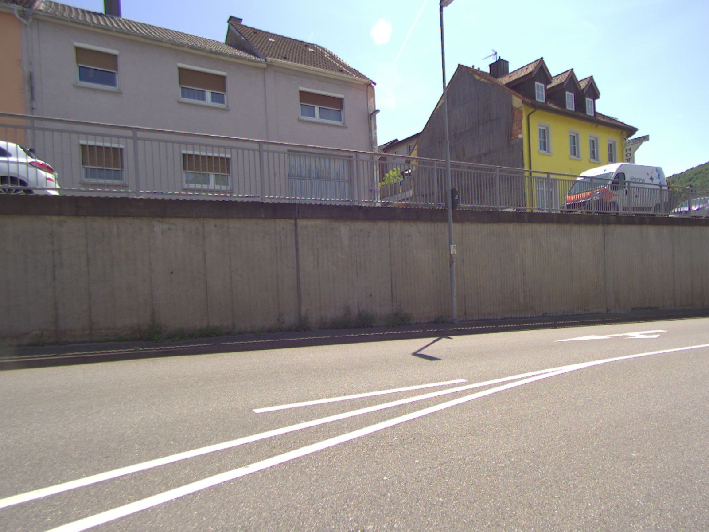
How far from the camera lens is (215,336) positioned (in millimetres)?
8562

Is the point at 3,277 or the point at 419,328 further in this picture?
the point at 419,328

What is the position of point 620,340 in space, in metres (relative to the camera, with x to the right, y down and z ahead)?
(5.87, 1.58, 9.54)

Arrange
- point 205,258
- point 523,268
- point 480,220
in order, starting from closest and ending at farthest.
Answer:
point 205,258
point 480,220
point 523,268

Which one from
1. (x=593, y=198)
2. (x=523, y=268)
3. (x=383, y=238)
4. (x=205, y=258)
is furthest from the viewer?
(x=593, y=198)

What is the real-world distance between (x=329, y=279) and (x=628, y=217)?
12917mm

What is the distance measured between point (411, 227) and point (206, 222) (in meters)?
5.19

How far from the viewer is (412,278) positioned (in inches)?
450

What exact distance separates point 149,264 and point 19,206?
2152 mm

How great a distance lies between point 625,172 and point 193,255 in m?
17.7

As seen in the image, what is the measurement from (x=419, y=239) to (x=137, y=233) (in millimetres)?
6680

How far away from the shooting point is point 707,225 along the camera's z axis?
2015cm

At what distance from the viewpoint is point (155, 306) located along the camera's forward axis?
8331mm

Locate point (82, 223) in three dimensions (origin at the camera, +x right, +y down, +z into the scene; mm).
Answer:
(-4786, -716, 7760)

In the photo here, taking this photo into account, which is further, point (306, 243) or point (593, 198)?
point (593, 198)

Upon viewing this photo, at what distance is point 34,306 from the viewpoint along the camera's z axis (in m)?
7.40

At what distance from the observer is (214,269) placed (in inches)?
350

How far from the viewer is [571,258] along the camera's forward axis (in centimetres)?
1488

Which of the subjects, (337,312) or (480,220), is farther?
(480,220)

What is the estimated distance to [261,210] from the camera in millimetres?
9313

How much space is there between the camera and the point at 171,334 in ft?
27.3

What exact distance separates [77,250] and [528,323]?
35.3 ft

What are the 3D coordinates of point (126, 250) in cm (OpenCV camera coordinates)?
(-420, -27, 810)
